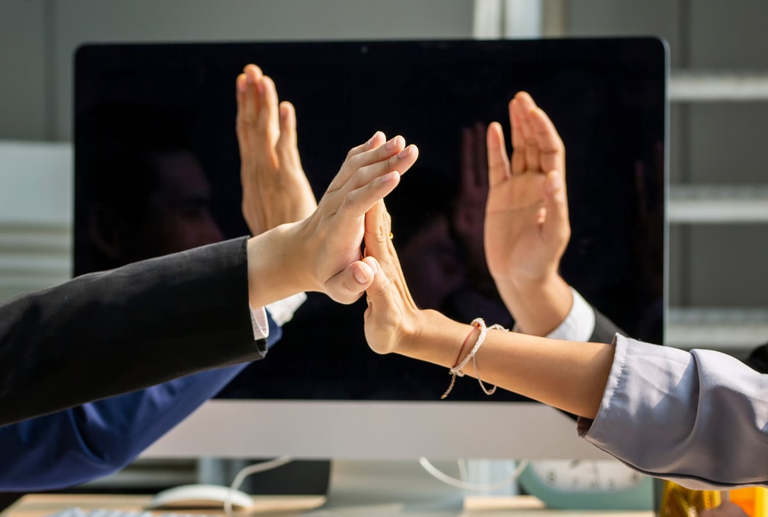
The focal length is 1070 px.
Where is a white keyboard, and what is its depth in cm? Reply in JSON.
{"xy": [120, 514], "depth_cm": 114.0}
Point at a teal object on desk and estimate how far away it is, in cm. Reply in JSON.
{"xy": [588, 485], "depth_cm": 124.1}
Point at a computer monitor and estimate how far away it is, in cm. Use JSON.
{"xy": [424, 203], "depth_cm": 106.3}
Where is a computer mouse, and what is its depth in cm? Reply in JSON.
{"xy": [200, 498], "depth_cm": 128.4}
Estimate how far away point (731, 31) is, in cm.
161.3
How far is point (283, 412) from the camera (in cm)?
114.0
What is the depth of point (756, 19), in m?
1.608
